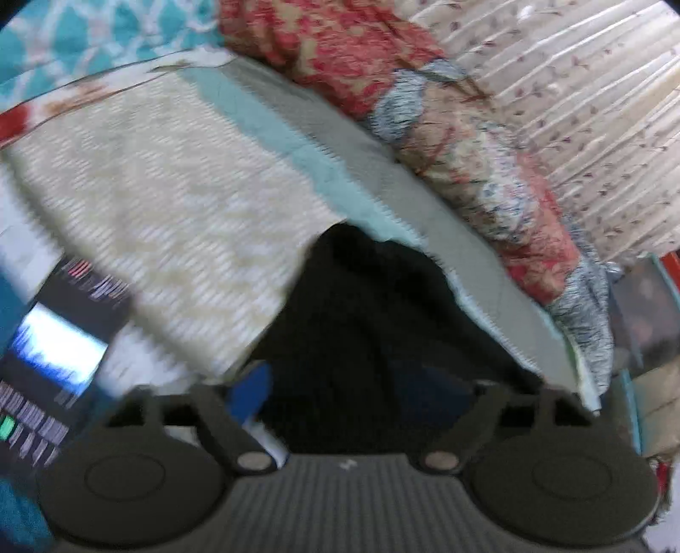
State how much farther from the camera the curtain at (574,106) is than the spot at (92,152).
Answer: 25.1 in.
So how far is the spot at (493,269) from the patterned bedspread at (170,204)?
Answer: 24.1 in.
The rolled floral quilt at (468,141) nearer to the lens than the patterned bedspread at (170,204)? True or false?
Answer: False.
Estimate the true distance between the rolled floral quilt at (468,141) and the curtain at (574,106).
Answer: 31.8 in.
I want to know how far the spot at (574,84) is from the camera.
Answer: 30.5 in.
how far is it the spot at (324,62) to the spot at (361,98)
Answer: 3.8 in.
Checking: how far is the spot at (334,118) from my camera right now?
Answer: 19.3 in.
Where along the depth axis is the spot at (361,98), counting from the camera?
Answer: 19.3 in.
